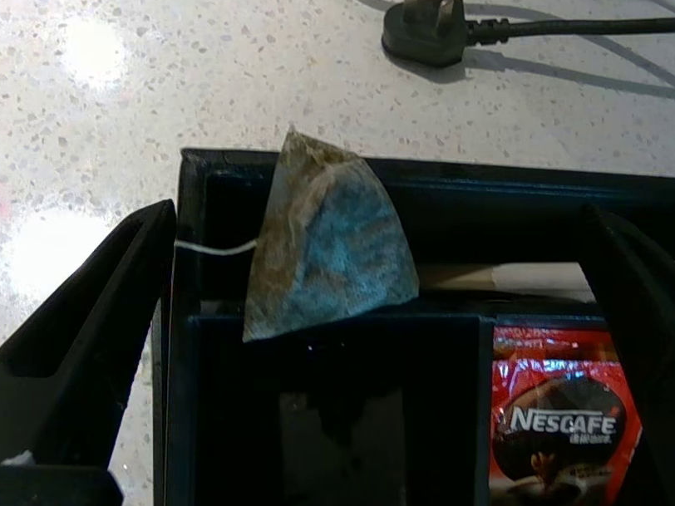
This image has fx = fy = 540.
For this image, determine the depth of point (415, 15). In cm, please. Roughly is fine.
It's 25 cm away.
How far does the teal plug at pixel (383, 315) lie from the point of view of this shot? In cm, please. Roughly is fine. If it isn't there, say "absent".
absent
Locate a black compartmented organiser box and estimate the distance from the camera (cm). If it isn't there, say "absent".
(467, 189), 14 cm
